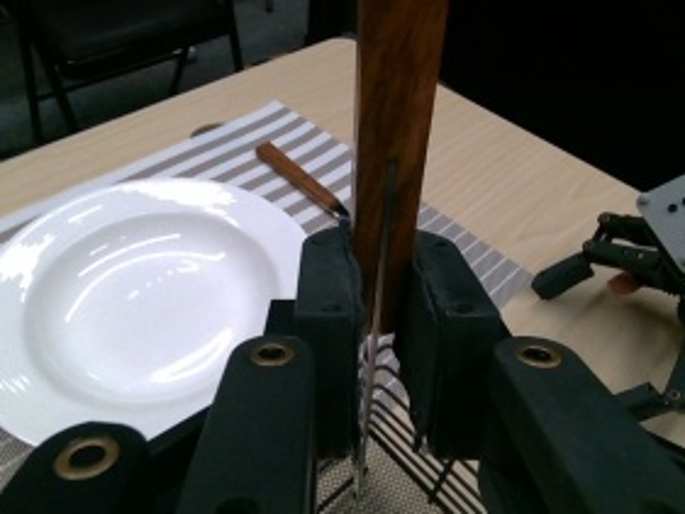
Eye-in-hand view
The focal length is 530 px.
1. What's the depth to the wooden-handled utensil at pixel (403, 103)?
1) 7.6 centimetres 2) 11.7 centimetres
1) 7.6 centimetres
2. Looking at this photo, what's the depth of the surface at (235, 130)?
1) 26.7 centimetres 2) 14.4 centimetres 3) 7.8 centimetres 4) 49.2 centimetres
4) 49.2 centimetres
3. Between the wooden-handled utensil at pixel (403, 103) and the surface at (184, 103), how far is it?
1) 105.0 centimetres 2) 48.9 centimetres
2) 48.9 centimetres
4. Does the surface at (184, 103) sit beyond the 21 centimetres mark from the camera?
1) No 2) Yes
2) Yes
